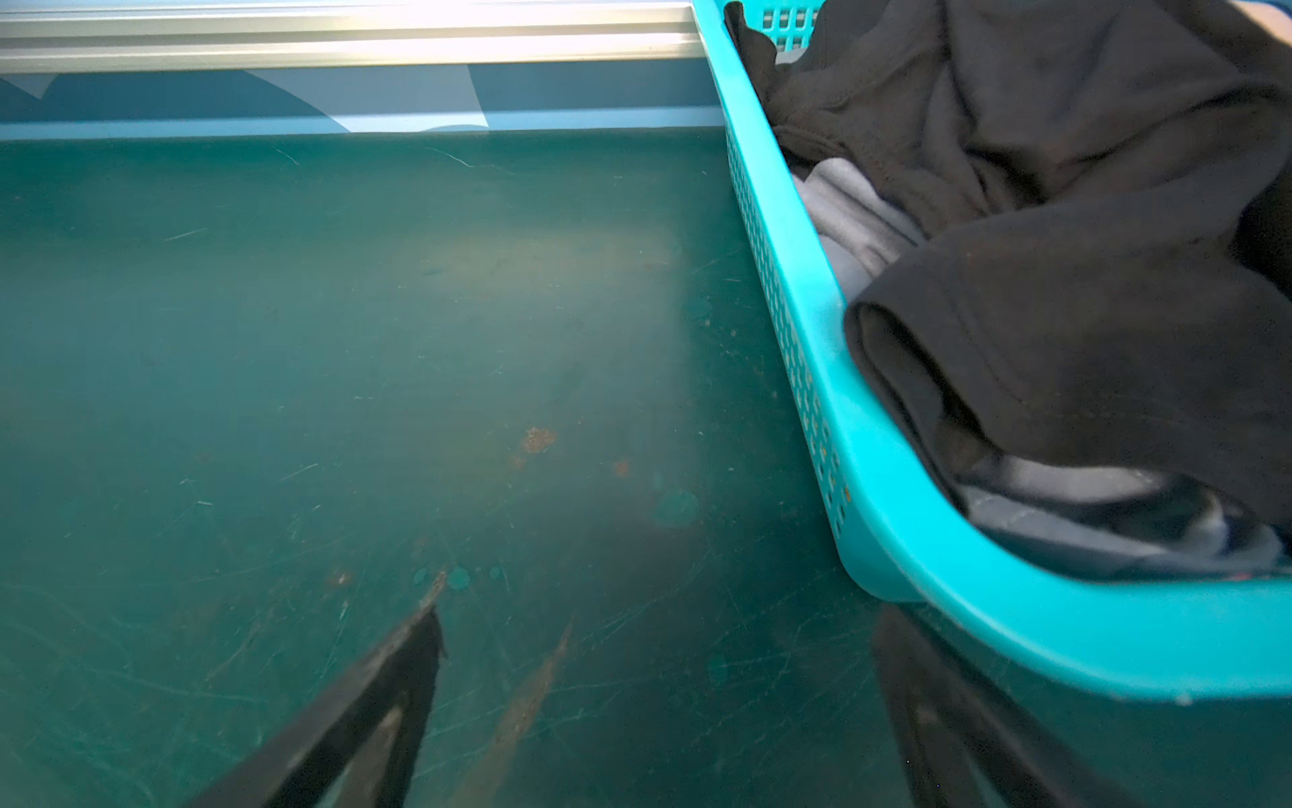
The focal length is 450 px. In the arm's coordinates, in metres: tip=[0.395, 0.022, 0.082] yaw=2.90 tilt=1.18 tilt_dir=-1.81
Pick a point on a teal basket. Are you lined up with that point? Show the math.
Teal basket: at (910, 547)
Where the gripper would land, going straight down: (643, 703)
Error right in the picture ≈ 0.047 m
Error up in the picture ≈ 0.009 m
Picture right, in the arm's axes = (cos(yaw), sin(yaw)) = (cos(2.90), sin(2.90)) = (-0.971, 0.239)
Picture up, in the arm's axes = (-sin(yaw), cos(yaw)) = (-0.239, -0.971)
Move = error right × picture right + error up × picture up = 0.047 × (-0.971, 0.239) + 0.009 × (-0.239, -0.971) = (-0.048, 0.002) m
Goal = tip + move = (0.395, 0.022) + (-0.048, 0.002) = (0.347, 0.024) m
Length of the move = √((-0.048)² + 0.002²) = 0.048 m
Lined up (within 0.02 m)? 0.048 ≥ 0.02, so no
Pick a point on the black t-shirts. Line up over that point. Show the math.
Black t-shirts: at (1085, 244)
Where the gripper would land, going straight down: (643, 703)
Error right in the picture ≈ 0.104 m
Error up in the picture ≈ 0.069 m
Picture right, in the arm's axes = (cos(yaw), sin(yaw)) = (cos(2.90), sin(2.90)) = (-0.971, 0.239)
Picture up, in the arm's axes = (-sin(yaw), cos(yaw)) = (-0.239, -0.971)
Move = error right × picture right + error up × picture up = 0.104 × (-0.971, 0.239) + 0.069 × (-0.239, -0.971) = (-0.117, -0.042) m
Goal = tip + move = (0.395, 0.022) + (-0.117, -0.042) = (0.278, -0.020) m
Length of the move = √((-0.117)² + (-0.042)²) = 0.124 m
Lined up already (within 0.02 m)? 0.124 ≥ 0.02, so no
